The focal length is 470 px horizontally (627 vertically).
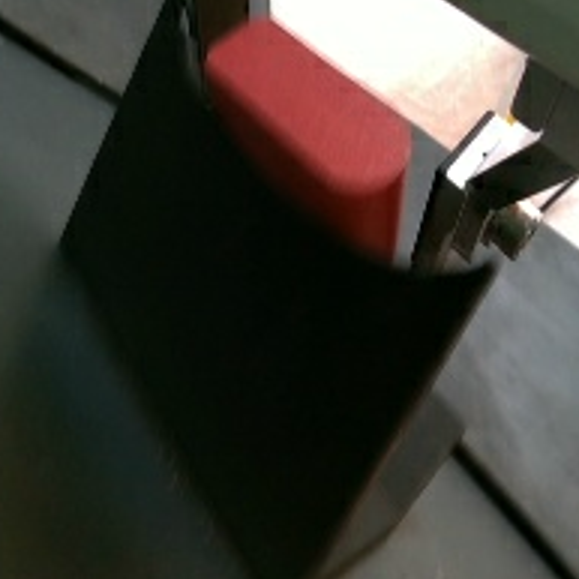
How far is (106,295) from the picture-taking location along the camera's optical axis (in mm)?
148

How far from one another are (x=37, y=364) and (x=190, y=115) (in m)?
0.07

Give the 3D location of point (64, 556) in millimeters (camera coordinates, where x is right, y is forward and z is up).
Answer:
(-40, 83, -35)

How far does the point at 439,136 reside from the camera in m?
0.55

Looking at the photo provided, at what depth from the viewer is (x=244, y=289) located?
12.1 cm

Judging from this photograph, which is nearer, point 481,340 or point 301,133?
point 301,133

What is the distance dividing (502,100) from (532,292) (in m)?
0.23

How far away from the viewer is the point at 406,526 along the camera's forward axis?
184 millimetres

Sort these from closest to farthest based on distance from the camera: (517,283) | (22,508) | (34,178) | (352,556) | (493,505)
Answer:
(22,508) < (352,556) < (34,178) < (493,505) < (517,283)

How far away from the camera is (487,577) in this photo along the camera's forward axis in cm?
20.0

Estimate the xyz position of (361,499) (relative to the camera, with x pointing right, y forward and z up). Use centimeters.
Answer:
(1.6, 10.3, -3.4)

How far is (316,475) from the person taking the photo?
4.19 inches

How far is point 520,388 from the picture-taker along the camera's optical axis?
323 mm

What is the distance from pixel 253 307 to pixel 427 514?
13.2cm

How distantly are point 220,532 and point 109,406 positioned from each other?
0.120 feet

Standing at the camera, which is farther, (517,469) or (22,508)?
(517,469)

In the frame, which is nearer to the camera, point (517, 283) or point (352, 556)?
point (352, 556)

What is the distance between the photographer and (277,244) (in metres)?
0.12

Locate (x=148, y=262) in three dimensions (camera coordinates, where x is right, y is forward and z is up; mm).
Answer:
(-42, 140, 6)

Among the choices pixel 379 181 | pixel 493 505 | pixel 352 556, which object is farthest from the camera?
pixel 493 505

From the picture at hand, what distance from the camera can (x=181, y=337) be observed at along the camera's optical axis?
0.13m

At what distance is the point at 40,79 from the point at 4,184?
0.523 feet

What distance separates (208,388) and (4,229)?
78 millimetres
